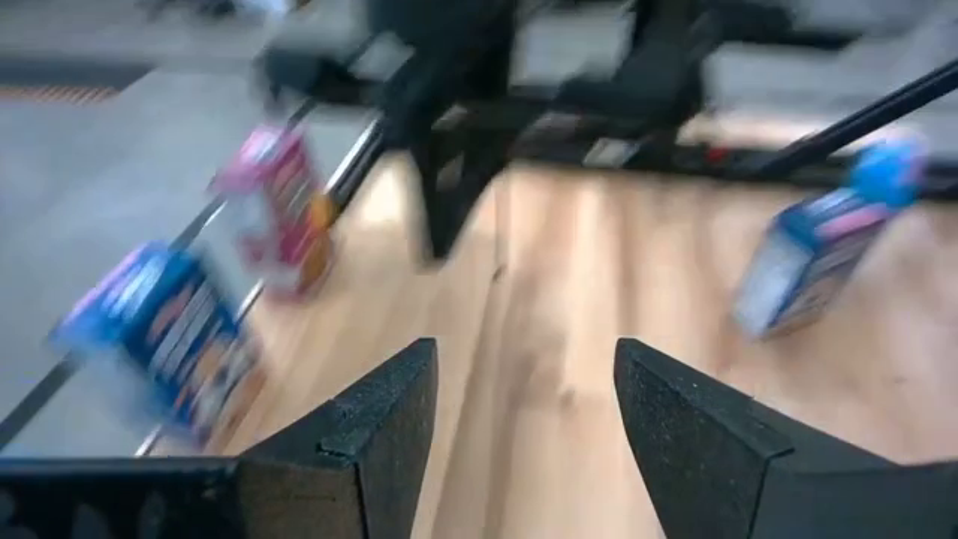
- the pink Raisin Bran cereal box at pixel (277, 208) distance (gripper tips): 29.3 cm
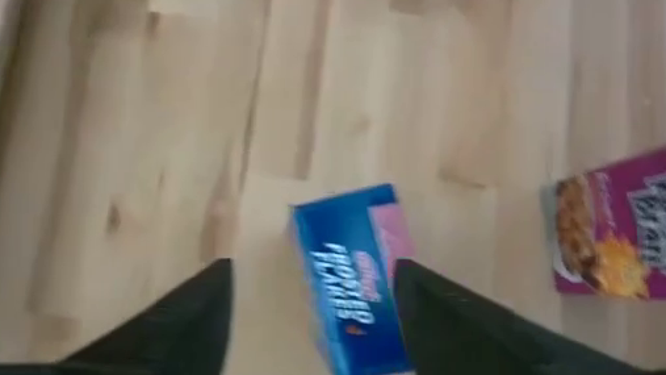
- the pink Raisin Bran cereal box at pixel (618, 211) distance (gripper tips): 21.3 cm
